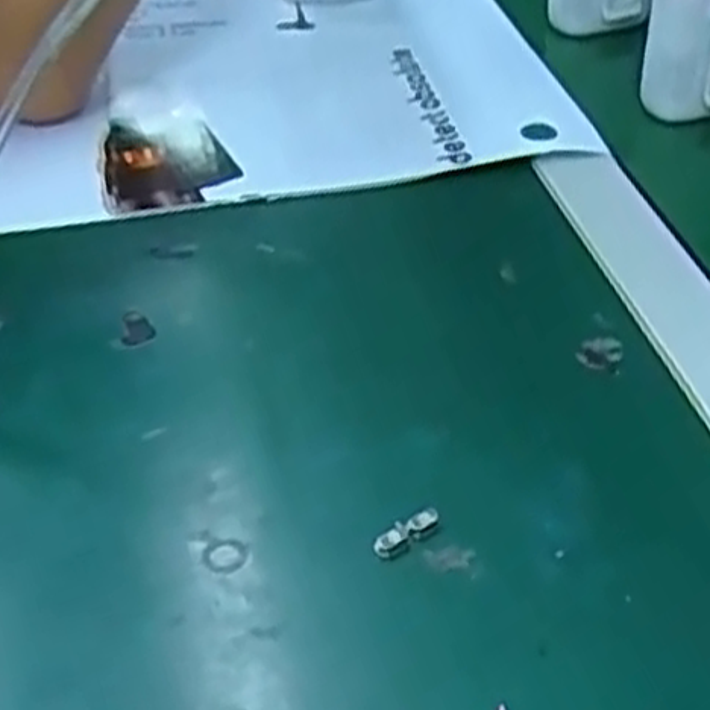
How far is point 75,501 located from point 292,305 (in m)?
0.129

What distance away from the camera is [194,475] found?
0.412 m

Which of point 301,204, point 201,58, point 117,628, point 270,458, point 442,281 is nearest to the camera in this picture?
point 117,628

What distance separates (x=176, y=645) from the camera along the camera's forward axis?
14.07 inches

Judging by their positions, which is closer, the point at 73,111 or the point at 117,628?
the point at 117,628

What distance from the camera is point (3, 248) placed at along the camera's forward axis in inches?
21.68

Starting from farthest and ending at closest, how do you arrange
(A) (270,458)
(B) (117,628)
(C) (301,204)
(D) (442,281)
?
(C) (301,204) > (D) (442,281) > (A) (270,458) > (B) (117,628)

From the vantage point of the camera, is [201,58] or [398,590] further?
[201,58]

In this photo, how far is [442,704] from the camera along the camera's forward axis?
328 millimetres

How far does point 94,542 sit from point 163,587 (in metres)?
0.034

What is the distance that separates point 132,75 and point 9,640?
1.292 ft

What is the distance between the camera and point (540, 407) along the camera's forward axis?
0.430 meters

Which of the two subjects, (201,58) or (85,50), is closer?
(85,50)

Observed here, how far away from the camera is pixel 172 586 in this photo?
0.375 metres

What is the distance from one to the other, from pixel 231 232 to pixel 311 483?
17.5cm

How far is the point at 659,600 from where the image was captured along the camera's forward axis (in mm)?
358

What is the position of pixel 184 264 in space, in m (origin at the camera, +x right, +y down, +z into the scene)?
(-0.077, -0.041, 0.520)

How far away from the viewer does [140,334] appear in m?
0.484

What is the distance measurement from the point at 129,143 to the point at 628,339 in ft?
0.987

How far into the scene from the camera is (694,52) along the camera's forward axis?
1.938 feet

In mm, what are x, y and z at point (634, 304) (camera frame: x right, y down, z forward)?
(118, -22, 474)

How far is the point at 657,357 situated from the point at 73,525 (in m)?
0.234

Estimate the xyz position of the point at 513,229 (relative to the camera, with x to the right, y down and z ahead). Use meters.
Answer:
(0.073, -0.058, 0.522)
